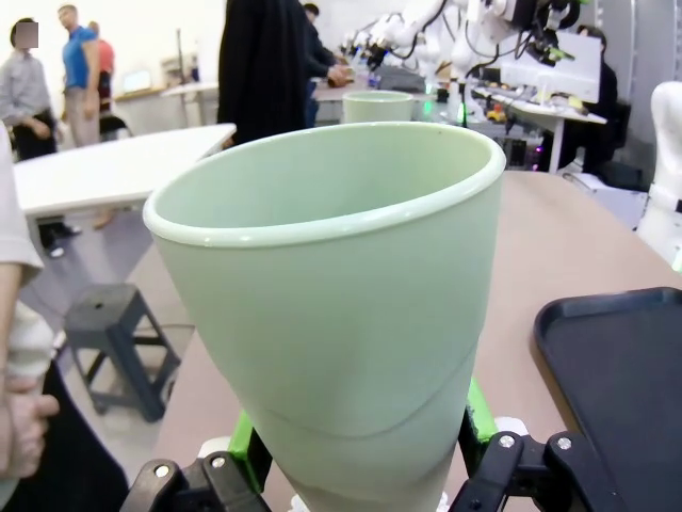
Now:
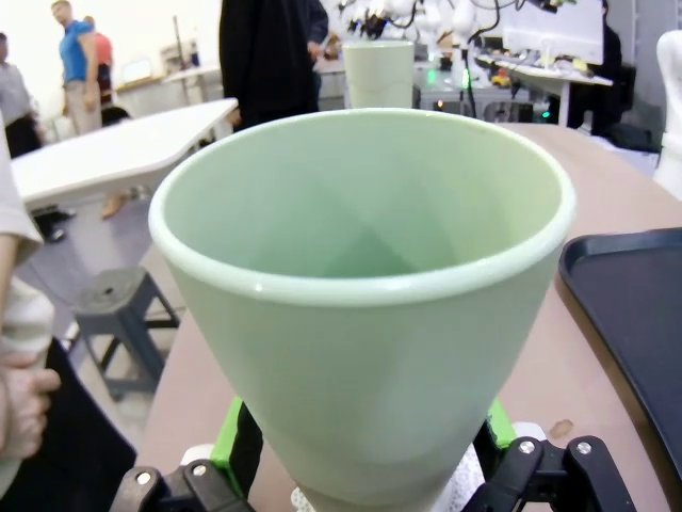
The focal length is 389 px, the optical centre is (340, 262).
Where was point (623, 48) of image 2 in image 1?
[620, 85]
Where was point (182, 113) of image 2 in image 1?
[181, 135]
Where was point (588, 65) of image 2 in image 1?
[584, 103]
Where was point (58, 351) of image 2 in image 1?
[54, 374]
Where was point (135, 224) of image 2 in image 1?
[128, 237]
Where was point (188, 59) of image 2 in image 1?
[188, 73]
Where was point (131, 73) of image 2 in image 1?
[131, 82]
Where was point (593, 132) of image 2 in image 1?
[584, 168]
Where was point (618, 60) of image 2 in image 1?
[614, 97]
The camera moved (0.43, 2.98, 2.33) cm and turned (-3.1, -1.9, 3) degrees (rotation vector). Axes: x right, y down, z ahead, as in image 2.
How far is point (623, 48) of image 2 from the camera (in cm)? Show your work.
Match in image 1: (620, 85)
Lens distortion: too large to triangulate
Estimated depth ≈ 252.9 cm
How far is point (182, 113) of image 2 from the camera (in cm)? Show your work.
Match in image 1: (181, 135)
Lens distortion: too large to triangulate
Estimated depth ≈ 105.5 cm
